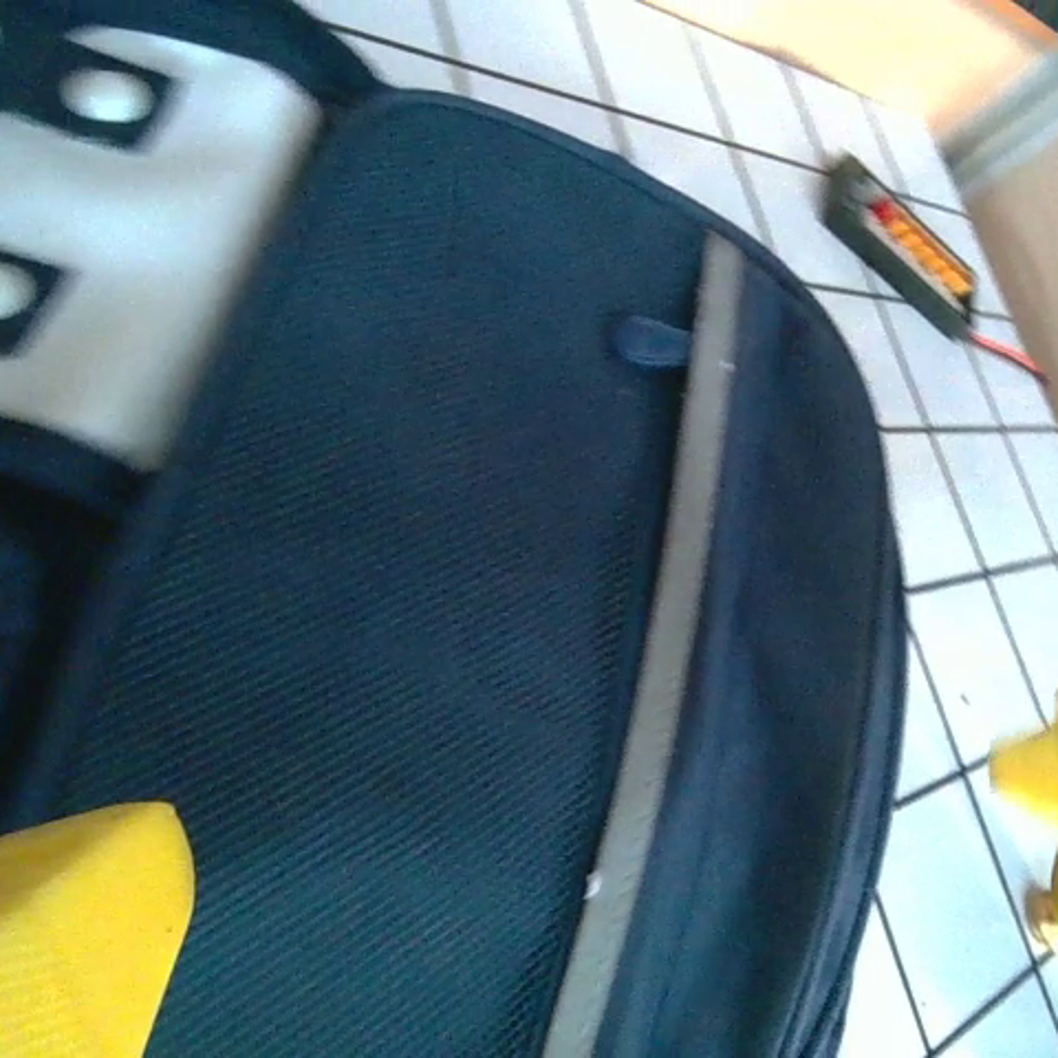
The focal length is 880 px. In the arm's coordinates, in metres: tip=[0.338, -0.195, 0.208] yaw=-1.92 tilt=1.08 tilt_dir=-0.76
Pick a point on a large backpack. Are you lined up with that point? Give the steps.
Large backpack: at (397, 505)
Spot straight below the gripper: (333, 903)
Gap right in the picture ~ -0.001 m
Gap up in the picture ~ 0.077 m
Picture right, in the arm's axes = (cos(yaw), sin(yaw)) = (cos(-1.92), sin(-1.92)) = (-0.342, -0.940)
Picture up, in the arm's axes = (-sin(yaw), cos(yaw)) = (0.940, -0.342)
Move = gap right * picture right + gap up * picture up = -0.001 * (-0.342, -0.940) + 0.077 * (0.940, -0.342) = (0.073, -0.025) m
Target = tip + move = (0.338, -0.195) + (0.073, -0.025) = (0.411, -0.220) m
Length of the move = sqrt(0.073**2 + (-0.025)**2) = 0.077 m
Lined up (within 0.02 m)? 0.077 >= 0.02, so no
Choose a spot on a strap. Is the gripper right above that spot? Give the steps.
Strap: at (583, 997)
Spot straight below the gripper: (333, 903)
Gap right in the picture ~ 0.057 m
Gap up in the picture ~ -0.016 m
Picture right, in the arm's axes = (cos(yaw), sin(yaw)) = (cos(-1.92), sin(-1.92)) = (-0.342, -0.940)
Picture up, in the arm's axes = (-sin(yaw), cos(yaw)) = (0.940, -0.342)
Move = gap right * picture right + gap up * picture up = 0.057 * (-0.342, -0.940) + (-0.016) * (0.940, -0.342) = (-0.035, -0.048) m
Target = tip + move = (0.338, -0.195) + (-0.035, -0.048) = (0.303, -0.243) m
Length of the move = sqrt((-0.035)**2 + (-0.048)**2) = 0.059 m
Lined up (within 0.02 m)? 0.059 >= 0.02, so no
